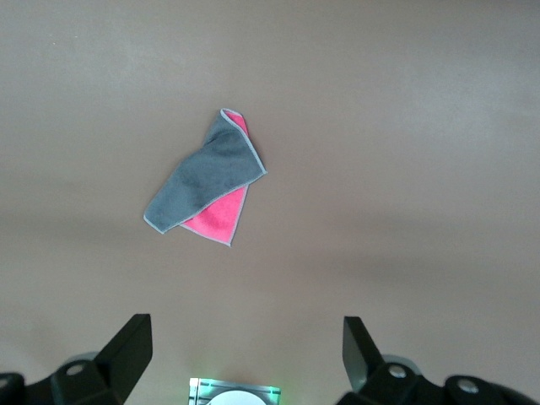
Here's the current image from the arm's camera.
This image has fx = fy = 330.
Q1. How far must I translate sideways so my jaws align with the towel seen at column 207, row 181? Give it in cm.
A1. 10 to the left

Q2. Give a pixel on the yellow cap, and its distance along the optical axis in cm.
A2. not found

